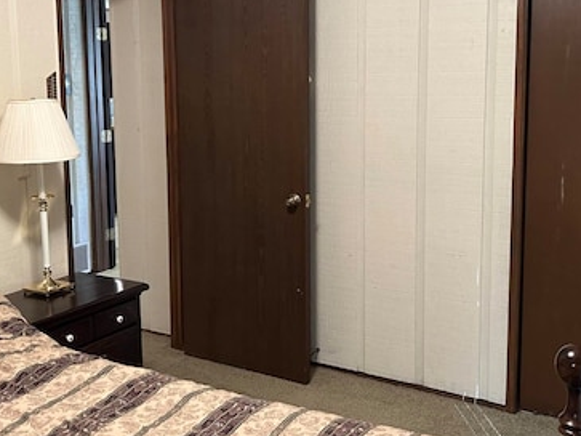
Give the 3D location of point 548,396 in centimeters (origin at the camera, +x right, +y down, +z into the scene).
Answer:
(113, 78, 327)

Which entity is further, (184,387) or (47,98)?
(47,98)

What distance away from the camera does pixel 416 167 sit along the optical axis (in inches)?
132

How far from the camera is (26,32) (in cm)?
292

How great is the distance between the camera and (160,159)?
405 centimetres

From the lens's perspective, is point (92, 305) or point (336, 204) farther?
point (336, 204)

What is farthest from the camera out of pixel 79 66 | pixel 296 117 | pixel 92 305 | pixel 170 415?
pixel 79 66

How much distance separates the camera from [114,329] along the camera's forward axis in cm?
291

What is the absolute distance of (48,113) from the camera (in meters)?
2.70

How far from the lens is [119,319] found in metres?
2.92

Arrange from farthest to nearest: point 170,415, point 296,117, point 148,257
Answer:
point 148,257 → point 296,117 → point 170,415

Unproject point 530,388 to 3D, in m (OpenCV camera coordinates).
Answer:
(1.07, 0.76, 3.31)

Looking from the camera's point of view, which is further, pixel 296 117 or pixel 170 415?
pixel 296 117

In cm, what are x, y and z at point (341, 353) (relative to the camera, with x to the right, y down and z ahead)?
(26, 68, 378)

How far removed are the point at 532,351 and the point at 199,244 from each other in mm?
1722

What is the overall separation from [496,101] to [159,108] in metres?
1.84

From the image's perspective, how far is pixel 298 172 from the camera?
3.49 metres

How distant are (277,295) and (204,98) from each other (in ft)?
3.48

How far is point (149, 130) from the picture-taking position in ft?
13.4

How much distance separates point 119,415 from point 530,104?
2.11 metres

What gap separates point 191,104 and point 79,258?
2.17 meters

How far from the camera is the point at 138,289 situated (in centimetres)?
297

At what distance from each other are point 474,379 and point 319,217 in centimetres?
106
